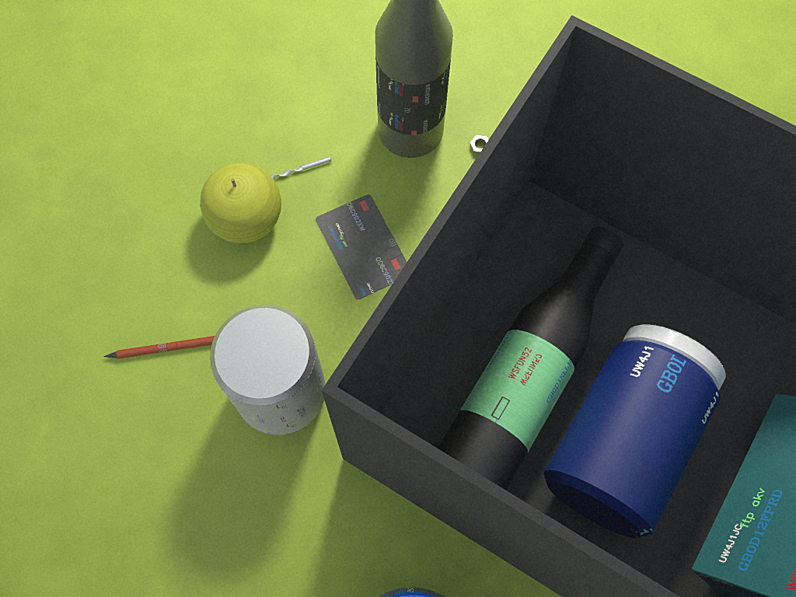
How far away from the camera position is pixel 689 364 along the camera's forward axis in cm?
63.8

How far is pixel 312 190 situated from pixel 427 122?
12.1 cm

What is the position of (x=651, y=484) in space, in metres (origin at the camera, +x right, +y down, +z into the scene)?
(0.176, 0.129, 0.614)

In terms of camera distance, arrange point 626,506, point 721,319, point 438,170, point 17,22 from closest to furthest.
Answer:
point 626,506
point 721,319
point 438,170
point 17,22

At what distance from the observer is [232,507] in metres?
0.690

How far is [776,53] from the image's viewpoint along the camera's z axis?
2.746 ft

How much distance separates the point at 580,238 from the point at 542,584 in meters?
0.290

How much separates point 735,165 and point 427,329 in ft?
0.843

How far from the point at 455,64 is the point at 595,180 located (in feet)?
0.637

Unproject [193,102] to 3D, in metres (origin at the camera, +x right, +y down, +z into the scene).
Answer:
(-0.189, -0.181, 0.816)

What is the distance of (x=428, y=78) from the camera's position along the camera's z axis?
0.684 m

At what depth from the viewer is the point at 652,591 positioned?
0.460m

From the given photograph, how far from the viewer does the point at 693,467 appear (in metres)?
0.699

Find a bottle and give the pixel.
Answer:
[531,367]

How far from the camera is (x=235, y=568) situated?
67.4cm

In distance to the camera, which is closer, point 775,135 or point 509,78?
point 775,135

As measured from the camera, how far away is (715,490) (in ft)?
2.272

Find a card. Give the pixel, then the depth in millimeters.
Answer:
(362, 246), 766 millimeters

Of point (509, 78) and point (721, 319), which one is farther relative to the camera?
point (509, 78)
